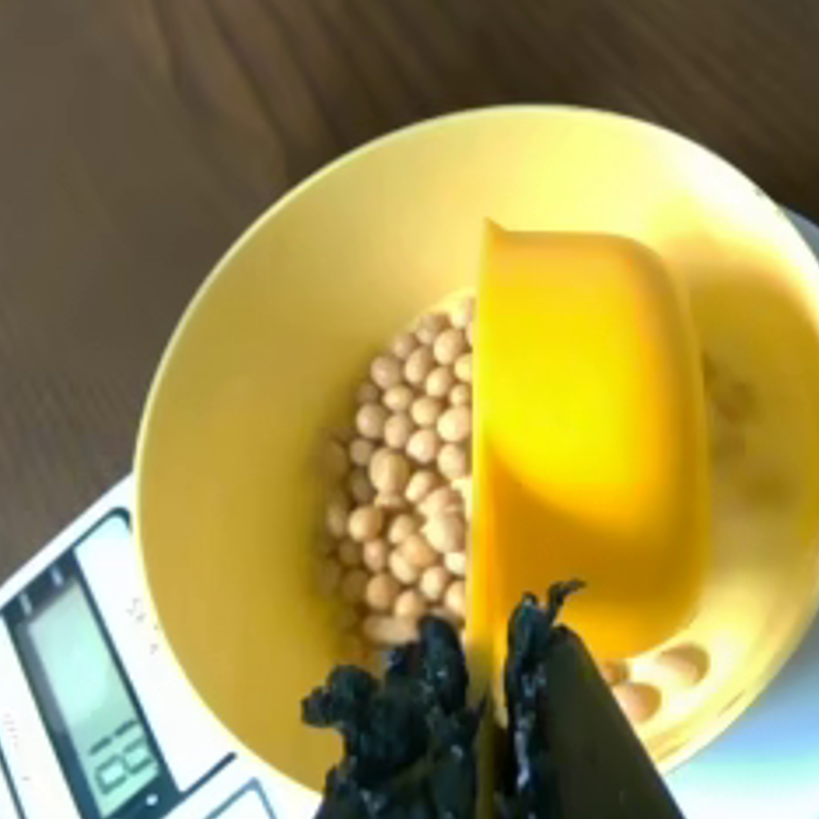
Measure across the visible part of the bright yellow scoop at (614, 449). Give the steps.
Physical size ≈ 3.1 cm
Edge pixels: (473, 447), (704, 451)
Apparent size = √((704 - 473)² + (451 - 447)²) = 231 px
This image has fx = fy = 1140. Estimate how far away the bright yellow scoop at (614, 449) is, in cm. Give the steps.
Depth = focal length × physical size / apparent size = 1140 × 3.1 / 231 = 15.3 cm
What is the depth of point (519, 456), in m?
0.142
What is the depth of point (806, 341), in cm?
17.0
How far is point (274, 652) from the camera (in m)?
0.197
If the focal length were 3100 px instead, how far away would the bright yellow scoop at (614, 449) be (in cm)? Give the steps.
Depth = focal length × physical size / apparent size = 3100 × 3.1 / 231 = 41.6 cm
